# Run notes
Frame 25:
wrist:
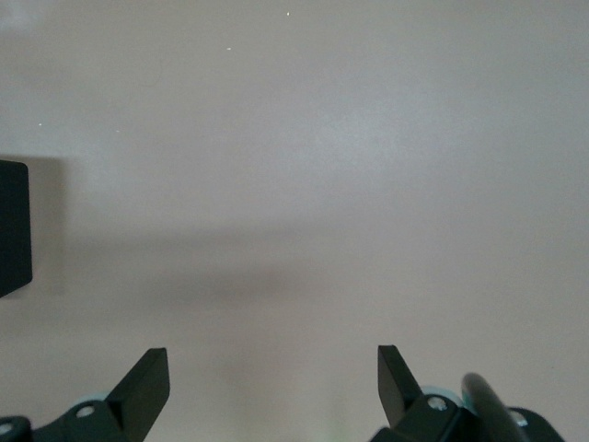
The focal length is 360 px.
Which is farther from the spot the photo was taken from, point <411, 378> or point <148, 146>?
The more distant is point <148, 146>.

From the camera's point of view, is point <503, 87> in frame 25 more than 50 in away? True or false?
False.

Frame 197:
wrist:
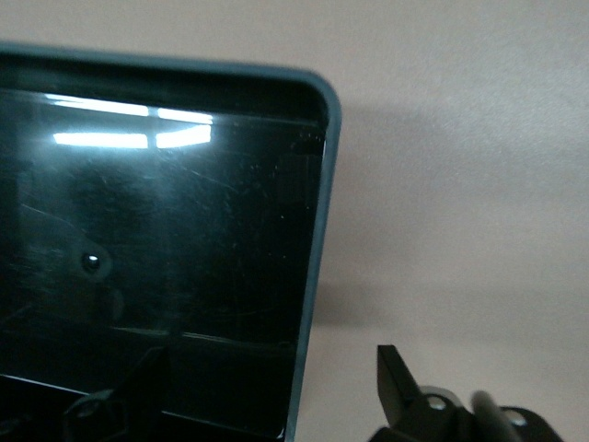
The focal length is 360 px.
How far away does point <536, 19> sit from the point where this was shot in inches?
The depth is 7.2 in.

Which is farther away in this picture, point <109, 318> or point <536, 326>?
Point <109, 318> is the farther one.

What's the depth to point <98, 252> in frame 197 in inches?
About 9.6 in from the camera.

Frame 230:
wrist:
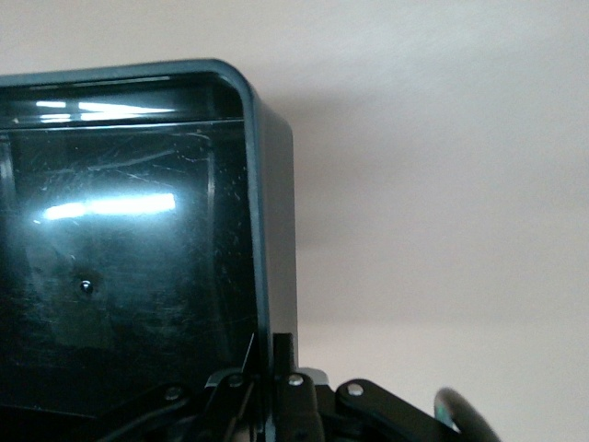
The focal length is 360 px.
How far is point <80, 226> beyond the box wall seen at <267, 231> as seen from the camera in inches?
My estimate is 4.0 in.

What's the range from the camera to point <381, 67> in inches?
It's about 11.6 in away.

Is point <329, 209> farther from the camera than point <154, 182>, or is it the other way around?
The more distant is point <329, 209>.

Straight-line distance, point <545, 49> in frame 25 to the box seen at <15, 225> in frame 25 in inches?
Straight line: 37.0 in.

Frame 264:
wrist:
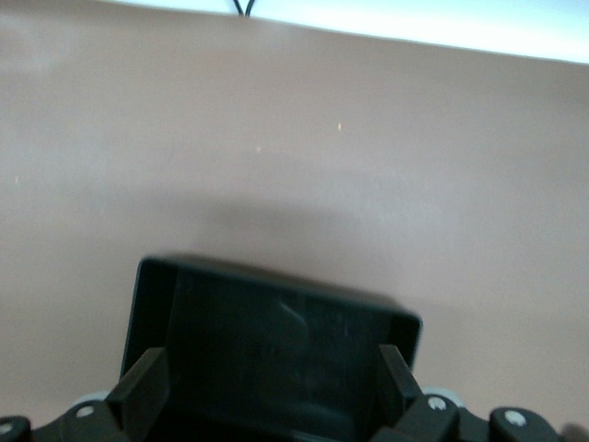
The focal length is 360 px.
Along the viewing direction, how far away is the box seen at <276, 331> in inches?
Its depth is about 19.3 in.

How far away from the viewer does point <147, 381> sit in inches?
Approximately 5.0 in.

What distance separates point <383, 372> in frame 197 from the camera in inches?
Around 5.3 in.

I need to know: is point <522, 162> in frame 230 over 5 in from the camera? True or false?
True.

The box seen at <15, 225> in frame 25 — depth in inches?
That's 23.9 in.

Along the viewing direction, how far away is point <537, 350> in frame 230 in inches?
That's 14.8 in.

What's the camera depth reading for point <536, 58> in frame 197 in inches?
About 7.4 in.

